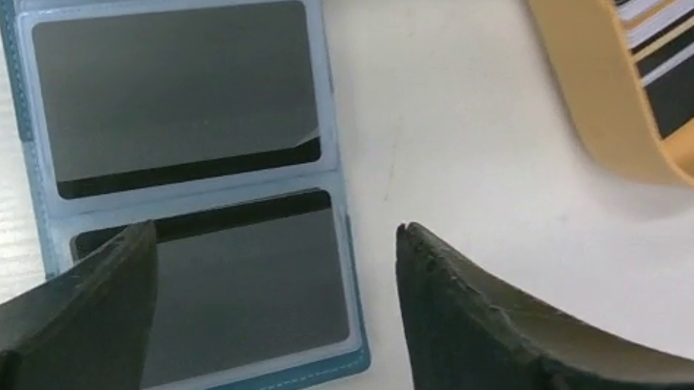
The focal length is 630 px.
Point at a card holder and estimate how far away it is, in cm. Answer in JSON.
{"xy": [162, 29], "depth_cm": 19.9}
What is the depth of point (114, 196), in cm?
19.8
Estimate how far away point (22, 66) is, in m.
0.192
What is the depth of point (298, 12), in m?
0.210
